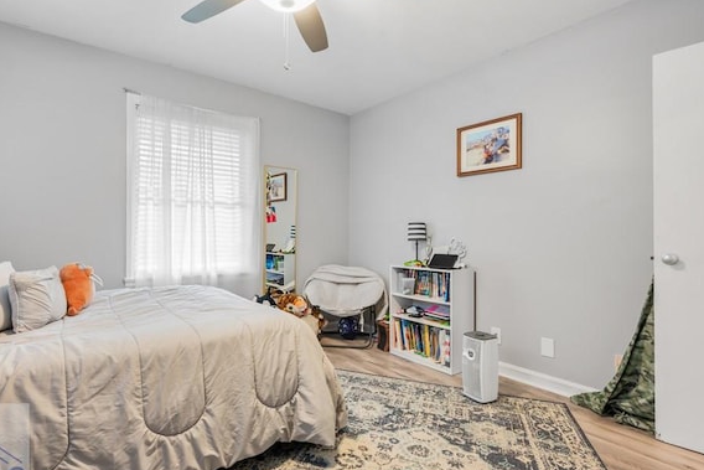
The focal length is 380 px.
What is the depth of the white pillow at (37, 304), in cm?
165.8
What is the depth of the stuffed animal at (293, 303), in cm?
366.0
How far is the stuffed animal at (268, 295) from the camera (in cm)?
362.8
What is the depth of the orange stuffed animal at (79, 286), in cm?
206.4
